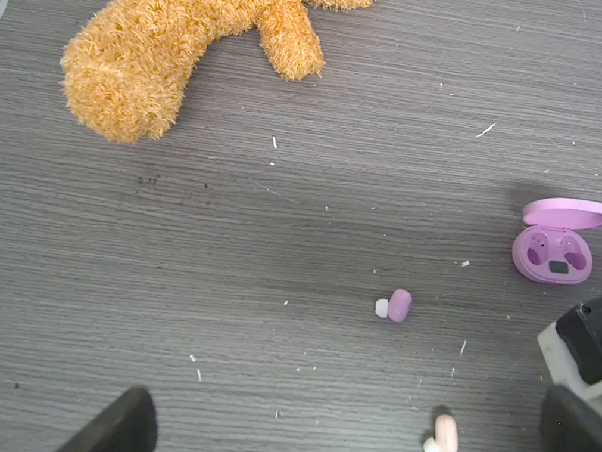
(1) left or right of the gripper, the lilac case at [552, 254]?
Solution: Right.
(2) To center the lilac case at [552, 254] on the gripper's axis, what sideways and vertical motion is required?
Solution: Right 6.4 in, down 3.8 in.
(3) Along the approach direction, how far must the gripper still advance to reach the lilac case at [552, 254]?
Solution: 7.4 in.
